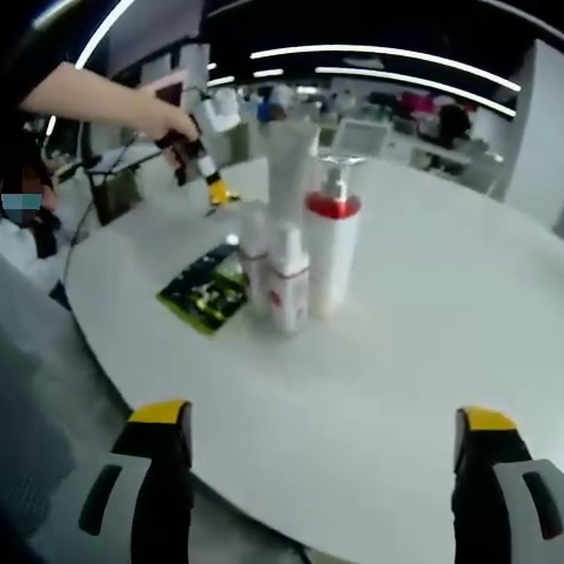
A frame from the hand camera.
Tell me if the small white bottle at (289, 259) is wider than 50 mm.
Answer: No
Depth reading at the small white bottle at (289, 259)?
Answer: About 188 mm
